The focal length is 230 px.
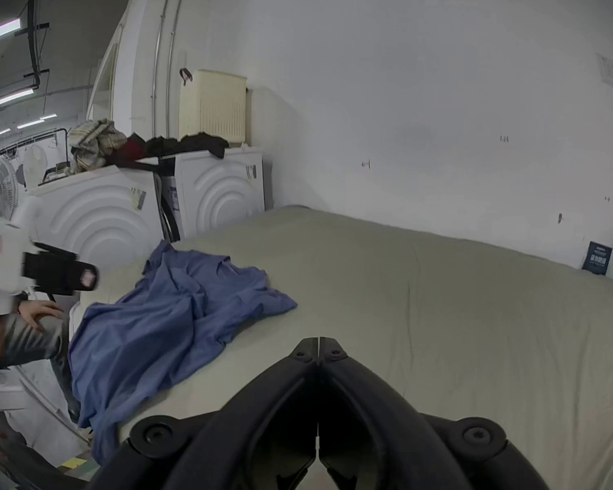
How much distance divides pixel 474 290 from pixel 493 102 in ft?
2.678

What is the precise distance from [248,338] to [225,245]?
1.552 feet

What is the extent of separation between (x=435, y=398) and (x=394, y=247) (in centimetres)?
56.9

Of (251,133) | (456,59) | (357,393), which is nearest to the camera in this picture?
(357,393)

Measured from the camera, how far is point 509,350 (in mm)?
300

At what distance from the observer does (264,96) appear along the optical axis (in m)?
1.306

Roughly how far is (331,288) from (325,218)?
1.953 ft

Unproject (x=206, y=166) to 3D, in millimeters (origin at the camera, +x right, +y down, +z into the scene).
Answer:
(-480, -371, 1006)

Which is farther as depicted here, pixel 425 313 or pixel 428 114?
pixel 428 114

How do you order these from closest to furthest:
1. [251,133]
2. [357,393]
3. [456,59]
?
[357,393], [456,59], [251,133]

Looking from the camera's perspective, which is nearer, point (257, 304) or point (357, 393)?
point (357, 393)

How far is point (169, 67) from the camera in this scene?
1307 millimetres

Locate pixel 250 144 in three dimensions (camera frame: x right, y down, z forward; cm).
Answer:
(-39.2, -69.4, 149.7)

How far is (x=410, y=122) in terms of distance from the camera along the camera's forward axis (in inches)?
35.36

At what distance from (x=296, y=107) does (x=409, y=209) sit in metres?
0.864

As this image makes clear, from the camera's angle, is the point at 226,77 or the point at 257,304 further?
the point at 226,77

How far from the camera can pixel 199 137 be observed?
3.365ft

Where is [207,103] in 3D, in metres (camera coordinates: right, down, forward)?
(-0.584, -0.808, 1.109)

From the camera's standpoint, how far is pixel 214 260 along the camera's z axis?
2.249 ft

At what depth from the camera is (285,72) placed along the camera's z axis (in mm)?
1171

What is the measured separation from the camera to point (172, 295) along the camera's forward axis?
515 millimetres

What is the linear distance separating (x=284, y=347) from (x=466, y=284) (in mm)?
499

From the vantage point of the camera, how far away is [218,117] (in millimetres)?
1199
